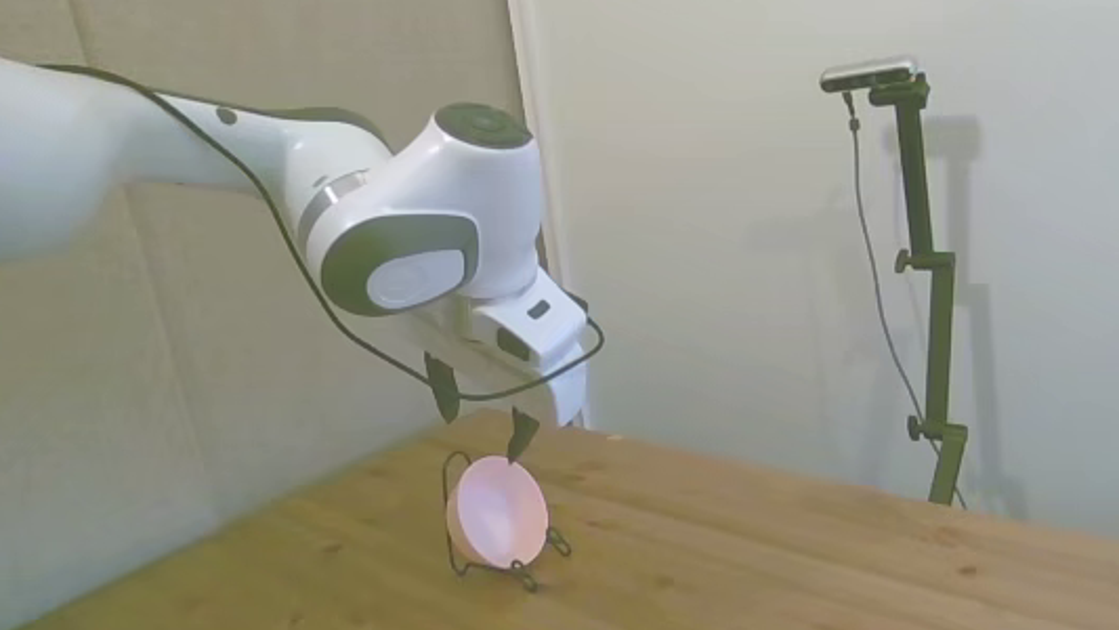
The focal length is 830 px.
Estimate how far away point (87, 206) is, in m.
0.438
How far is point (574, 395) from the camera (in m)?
0.689
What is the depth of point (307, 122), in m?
0.610
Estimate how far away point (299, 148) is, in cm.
59.7
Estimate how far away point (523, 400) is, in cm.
70.9
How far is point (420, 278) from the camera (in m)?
0.569
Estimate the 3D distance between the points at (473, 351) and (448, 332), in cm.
2.9
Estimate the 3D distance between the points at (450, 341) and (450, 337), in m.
0.005
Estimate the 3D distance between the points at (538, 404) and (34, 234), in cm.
38.3
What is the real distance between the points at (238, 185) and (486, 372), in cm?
24.9
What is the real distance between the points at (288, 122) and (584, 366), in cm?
29.4
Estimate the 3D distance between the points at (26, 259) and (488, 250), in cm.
27.8
